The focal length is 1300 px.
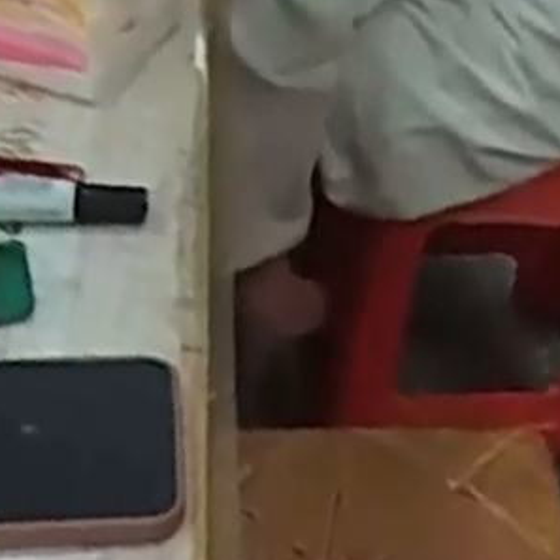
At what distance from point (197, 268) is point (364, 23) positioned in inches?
22.88

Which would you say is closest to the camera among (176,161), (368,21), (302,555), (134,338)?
(134,338)

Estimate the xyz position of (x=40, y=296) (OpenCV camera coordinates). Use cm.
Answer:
(-9.2, 0.7, 51.1)

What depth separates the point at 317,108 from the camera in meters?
1.071

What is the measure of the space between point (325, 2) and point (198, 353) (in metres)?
0.614

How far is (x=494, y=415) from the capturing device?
1356 mm

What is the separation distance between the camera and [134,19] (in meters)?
0.616

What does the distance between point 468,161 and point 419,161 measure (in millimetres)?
42

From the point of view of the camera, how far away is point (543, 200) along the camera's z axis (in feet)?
3.797

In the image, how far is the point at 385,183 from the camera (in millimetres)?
1139

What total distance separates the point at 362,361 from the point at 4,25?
79.7cm

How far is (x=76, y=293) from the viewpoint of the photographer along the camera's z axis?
512 millimetres

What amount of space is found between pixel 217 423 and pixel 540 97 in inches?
26.75

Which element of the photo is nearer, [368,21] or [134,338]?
[134,338]

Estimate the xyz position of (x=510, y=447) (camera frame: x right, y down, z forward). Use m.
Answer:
(0.173, 0.127, 0.964)

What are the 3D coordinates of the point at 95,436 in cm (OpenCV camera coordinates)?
(-7.3, 6.2, 52.2)

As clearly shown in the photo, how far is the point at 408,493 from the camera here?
0.951 m

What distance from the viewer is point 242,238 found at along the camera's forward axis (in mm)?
1137

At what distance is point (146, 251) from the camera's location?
533 millimetres

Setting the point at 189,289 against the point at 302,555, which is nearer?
the point at 189,289

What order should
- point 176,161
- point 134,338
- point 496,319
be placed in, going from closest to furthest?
1. point 134,338
2. point 176,161
3. point 496,319

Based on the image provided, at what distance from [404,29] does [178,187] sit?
56.5 centimetres
